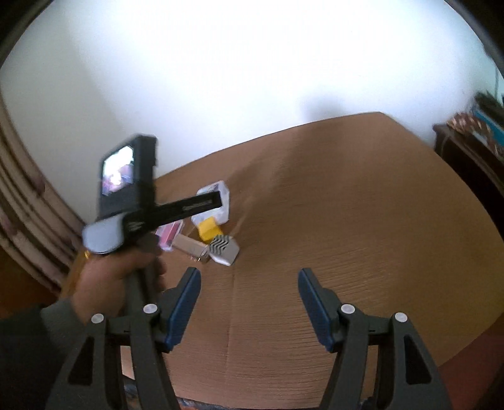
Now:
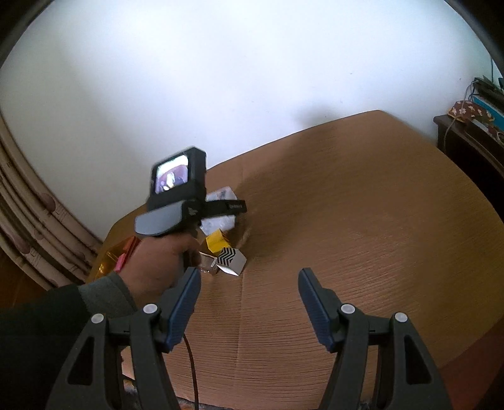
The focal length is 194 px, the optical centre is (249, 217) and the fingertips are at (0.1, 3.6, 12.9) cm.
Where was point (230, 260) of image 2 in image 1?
[223, 249]
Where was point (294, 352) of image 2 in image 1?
[289, 347]
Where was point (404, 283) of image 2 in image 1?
[402, 280]
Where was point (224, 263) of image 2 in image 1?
[216, 251]
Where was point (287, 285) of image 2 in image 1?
[283, 278]
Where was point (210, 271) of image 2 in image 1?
[200, 259]
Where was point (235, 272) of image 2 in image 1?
[227, 261]
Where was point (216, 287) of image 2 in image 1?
[207, 277]
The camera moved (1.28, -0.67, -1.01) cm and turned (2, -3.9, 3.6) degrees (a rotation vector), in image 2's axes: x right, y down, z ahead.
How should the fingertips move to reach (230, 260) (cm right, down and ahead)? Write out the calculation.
In image 1: (223, 249)
Lens distortion: small
With the camera's turn undone = (223, 249) rotated by (-2, 3.9, -3.6) degrees = (238, 257)
Disparity in x = 238 - 230 = 8 px, too small to triangulate
Estimated depth: about 25.9 cm
Right of the camera: about -2.7 cm
Down from the camera: about 5.9 cm
From the fingertips = (right, down, depth) - fingertips = (-2.7, 5.9, 25.9) - (0.1, 3.6, 12.9) = (-2.8, 2.3, 13.0) cm
Between the fingers? no
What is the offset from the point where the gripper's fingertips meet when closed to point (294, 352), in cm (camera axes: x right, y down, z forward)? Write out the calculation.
In image 1: (289, 347)
Lens distortion: significant, but it mostly cancels in the depth
With the camera's turn undone = (289, 347) rotated by (-2, 3.9, -3.6) degrees = (313, 356)
Disparity in x = 313 - 294 = 19 px
Pixels from centre = 313 - 249 = 64 px
Depth = (focal length * move right - pixels from centre * move ahead) / disparity = (194 * 1.28 - 64 * (-1.01)) / 19 = (248.32 - (-64.64)) / 19 = 312.96 / 19 = 16.5 cm
Right of the camera: about 4.7 cm
Down from the camera: about 14.2 cm
From the fingertips = (right, down, depth) - fingertips = (4.7, 14.2, 16.5) - (0.1, 3.6, 12.9) = (4.6, 10.6, 3.6) cm
Between the fingers? no
